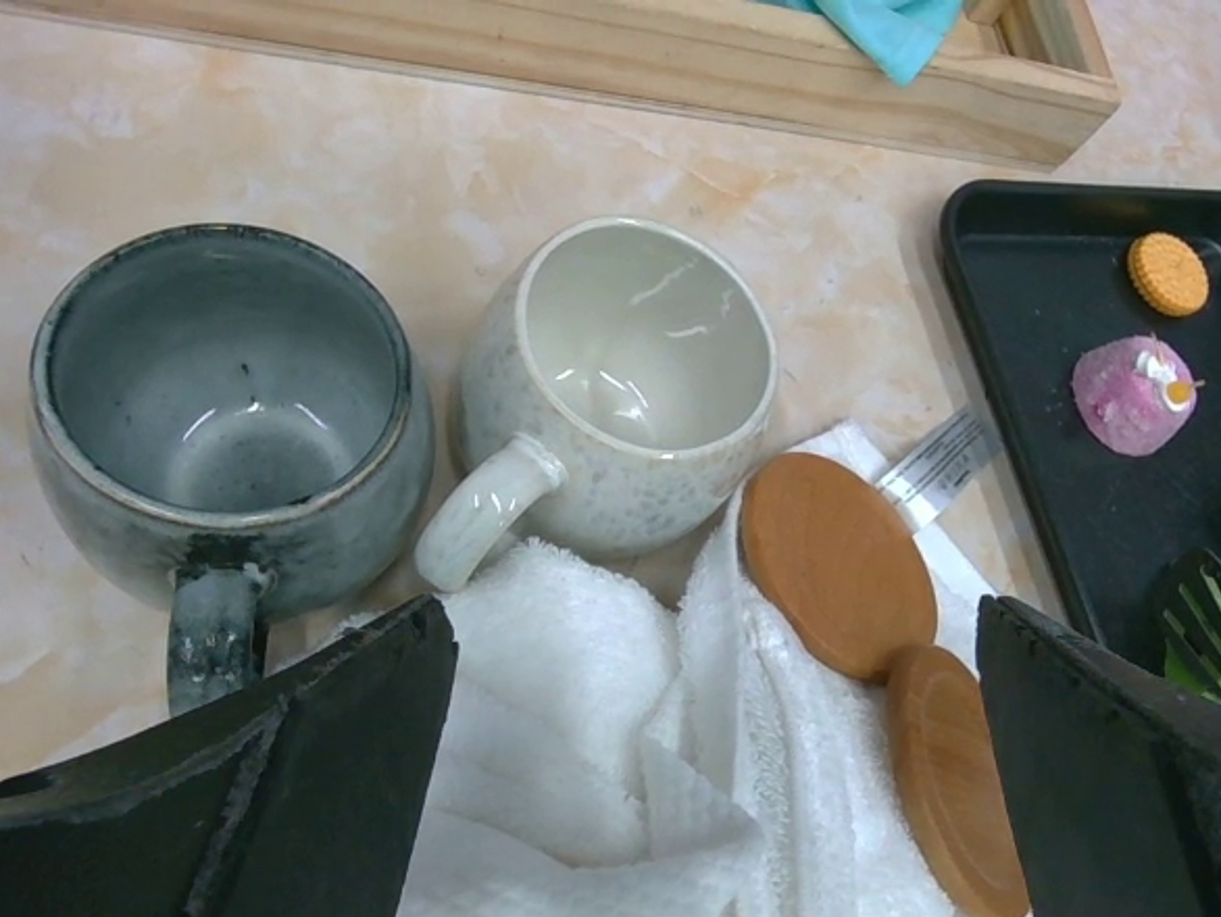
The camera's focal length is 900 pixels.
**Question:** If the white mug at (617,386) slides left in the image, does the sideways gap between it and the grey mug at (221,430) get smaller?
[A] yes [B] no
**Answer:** [A] yes

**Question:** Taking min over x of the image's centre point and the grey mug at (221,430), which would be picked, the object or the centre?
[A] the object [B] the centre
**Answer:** [A] the object

